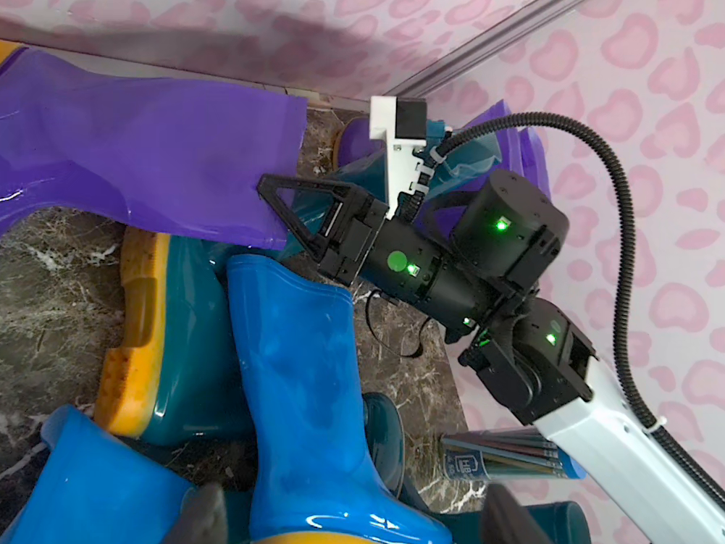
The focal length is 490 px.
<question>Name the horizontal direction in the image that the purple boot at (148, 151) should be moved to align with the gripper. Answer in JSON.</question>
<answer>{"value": "right"}</answer>
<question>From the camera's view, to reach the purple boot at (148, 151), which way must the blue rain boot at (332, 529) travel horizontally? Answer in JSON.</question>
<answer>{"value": "left"}</answer>
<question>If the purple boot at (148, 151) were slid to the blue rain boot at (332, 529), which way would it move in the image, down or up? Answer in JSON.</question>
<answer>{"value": "down"}</answer>
